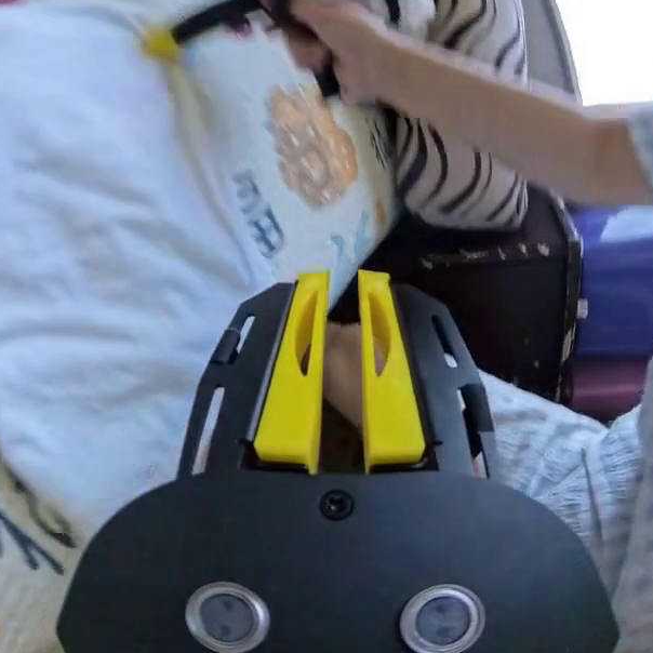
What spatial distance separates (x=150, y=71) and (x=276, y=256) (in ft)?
0.625

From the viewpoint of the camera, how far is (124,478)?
0.169 m

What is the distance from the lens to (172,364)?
0.648ft

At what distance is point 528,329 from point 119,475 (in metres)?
0.719

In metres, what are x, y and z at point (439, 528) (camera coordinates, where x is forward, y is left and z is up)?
(0.048, -0.019, -0.038)

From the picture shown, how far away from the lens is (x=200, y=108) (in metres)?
0.189

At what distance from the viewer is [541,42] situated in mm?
506

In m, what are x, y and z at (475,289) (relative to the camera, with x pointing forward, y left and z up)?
(0.583, -0.310, 0.069)

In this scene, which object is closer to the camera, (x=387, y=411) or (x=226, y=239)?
(x=387, y=411)

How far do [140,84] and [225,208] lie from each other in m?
0.118

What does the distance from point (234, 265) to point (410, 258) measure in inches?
18.12

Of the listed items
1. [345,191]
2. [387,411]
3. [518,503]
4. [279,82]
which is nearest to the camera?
[518,503]

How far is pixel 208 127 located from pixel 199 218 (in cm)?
7.8

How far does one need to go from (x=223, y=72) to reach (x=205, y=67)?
20 millimetres

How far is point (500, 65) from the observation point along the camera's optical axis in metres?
0.351

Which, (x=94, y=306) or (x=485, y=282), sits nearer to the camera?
(x=94, y=306)

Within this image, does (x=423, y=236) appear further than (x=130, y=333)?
Yes

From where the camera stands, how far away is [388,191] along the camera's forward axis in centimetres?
50.3

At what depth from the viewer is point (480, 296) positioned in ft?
1.927

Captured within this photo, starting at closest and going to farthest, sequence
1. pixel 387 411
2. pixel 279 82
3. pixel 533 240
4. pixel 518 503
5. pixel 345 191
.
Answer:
pixel 518 503 < pixel 387 411 < pixel 279 82 < pixel 345 191 < pixel 533 240

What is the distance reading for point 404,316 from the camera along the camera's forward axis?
9.6 centimetres

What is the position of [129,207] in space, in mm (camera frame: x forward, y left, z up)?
(160, 128, 69)

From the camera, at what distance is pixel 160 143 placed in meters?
0.169
